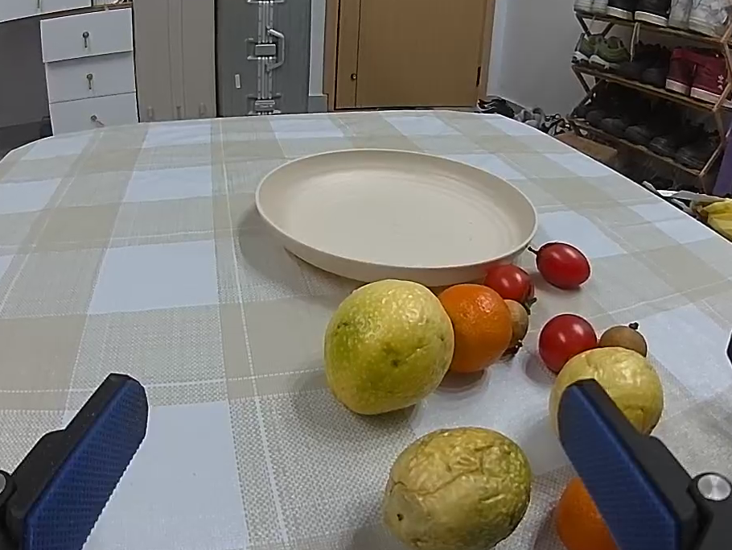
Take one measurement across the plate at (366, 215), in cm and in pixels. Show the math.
True span ~ 23.4 cm
Edges: (257, 208), (535, 225)
Span in pixels = sqrt((535 - 257)**2 + (225 - 208)**2) = 279 px
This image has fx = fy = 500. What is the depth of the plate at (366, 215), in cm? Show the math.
Distance from the camera = focal length * true span / span in pixels = 500 * 23.4 / 279 = 41.9 cm
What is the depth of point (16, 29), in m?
2.010
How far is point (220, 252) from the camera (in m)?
0.383
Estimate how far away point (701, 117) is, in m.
1.640
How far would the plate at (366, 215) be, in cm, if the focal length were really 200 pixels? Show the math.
Distance from the camera = focal length * true span / span in pixels = 200 * 23.4 / 279 = 16.8 cm
